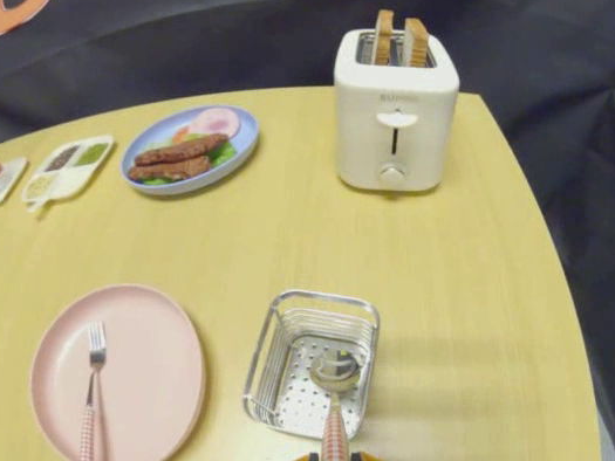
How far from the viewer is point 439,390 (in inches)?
11.12

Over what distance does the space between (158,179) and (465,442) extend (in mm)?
491

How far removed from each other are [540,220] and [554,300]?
131 mm

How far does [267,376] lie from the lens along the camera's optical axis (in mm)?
264

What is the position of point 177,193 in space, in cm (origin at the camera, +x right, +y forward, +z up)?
(-16.7, 46.6, 5.9)

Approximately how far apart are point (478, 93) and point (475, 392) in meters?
0.724

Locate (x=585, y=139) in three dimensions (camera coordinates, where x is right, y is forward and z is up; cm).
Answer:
(65.6, 71.7, 29.5)

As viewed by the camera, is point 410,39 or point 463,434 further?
point 410,39

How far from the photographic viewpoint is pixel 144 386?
297mm

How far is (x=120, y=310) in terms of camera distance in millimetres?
351

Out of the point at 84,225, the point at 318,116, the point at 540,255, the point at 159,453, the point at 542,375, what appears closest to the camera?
the point at 159,453

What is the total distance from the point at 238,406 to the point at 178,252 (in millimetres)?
209

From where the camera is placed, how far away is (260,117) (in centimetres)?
59.6

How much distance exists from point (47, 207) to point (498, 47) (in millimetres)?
888

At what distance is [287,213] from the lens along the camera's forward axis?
442 mm

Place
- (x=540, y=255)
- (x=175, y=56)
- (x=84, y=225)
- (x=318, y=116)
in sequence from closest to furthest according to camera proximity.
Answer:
(x=540, y=255) → (x=84, y=225) → (x=318, y=116) → (x=175, y=56)

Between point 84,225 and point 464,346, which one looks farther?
point 84,225

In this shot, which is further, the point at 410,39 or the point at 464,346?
the point at 410,39

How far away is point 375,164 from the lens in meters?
0.413

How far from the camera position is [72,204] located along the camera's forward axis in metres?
0.494

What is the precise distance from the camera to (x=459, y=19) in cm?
58.8

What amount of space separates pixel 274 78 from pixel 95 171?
410 millimetres

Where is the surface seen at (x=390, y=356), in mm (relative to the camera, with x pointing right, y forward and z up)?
(73, 310, -126)
